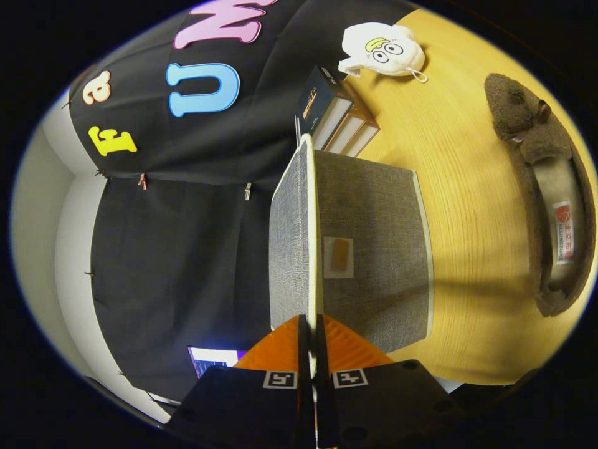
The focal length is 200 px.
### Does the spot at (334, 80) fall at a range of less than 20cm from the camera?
no

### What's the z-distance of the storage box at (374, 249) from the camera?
19.0cm or so.

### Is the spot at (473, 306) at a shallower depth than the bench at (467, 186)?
yes

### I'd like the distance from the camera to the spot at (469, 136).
Roughly 16.0cm.

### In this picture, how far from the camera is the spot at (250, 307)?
105.6cm.

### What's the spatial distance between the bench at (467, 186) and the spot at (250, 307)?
Best guess: 116.6cm.

